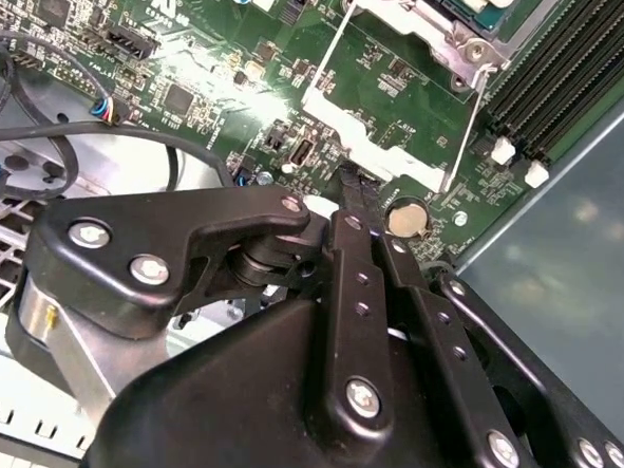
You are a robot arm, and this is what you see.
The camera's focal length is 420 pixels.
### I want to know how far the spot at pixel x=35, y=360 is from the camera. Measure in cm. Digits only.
8.0

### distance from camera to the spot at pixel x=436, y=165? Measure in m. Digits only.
0.199

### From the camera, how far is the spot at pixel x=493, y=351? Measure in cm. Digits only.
10.5

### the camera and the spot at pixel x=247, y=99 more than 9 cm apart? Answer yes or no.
Yes.

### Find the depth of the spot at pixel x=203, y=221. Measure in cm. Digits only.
9.0

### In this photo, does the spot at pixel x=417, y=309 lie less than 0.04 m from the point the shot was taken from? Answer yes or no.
No.

